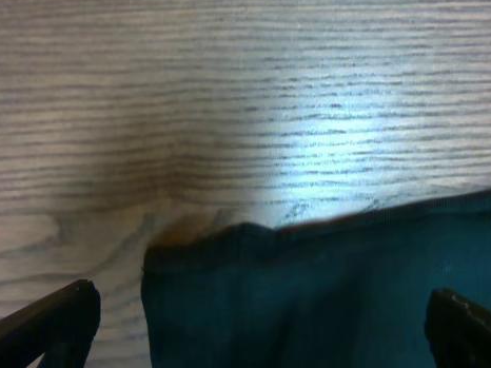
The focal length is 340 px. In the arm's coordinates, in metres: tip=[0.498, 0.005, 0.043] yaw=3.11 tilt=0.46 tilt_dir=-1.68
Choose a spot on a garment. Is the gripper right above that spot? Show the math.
Garment: at (298, 295)
Where the gripper would land: (258, 259)
Error right in the picture ~ 0.017 m
Error up in the picture ~ -0.015 m
Picture right, in the arm's axes = (cos(yaw), sin(yaw)) = (cos(3.11), sin(3.11)) = (-1.000, 0.032)
Picture up, in the arm's axes = (-sin(yaw), cos(yaw)) = (-0.032, -1.000)
Move = error right * picture right + error up * picture up = 0.017 * (-1.000, 0.032) + (-0.015) * (-0.032, -1.000) = (-0.017, 0.016) m
New position = tip + move = (0.498, 0.005) + (-0.017, 0.016) = (0.481, 0.021) m
Distance to move = sqrt((-0.017)**2 + 0.016**2) = 0.023 m
Lined up (within 0.02 m)? 0.023 >= 0.02, so no
